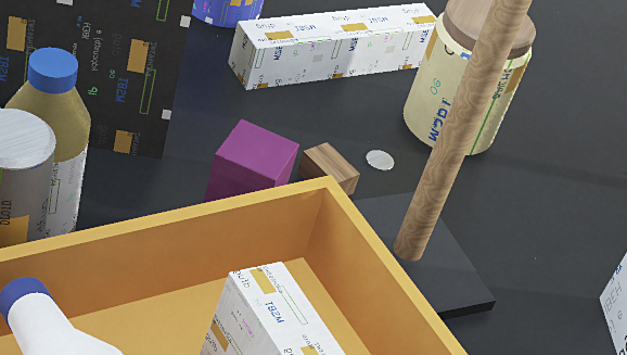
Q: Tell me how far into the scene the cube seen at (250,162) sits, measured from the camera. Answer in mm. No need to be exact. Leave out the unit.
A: 873
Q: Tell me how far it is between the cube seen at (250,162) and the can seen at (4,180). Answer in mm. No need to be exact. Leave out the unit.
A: 219
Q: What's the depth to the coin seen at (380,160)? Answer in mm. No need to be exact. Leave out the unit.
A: 986
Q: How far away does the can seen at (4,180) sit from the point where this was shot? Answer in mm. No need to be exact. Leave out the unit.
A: 699
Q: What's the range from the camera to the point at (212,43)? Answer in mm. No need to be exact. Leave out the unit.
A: 1053
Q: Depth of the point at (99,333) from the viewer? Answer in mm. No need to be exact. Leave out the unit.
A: 782
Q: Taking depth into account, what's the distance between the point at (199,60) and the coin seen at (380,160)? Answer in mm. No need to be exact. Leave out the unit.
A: 182
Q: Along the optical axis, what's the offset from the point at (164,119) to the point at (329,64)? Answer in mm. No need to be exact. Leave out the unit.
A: 143
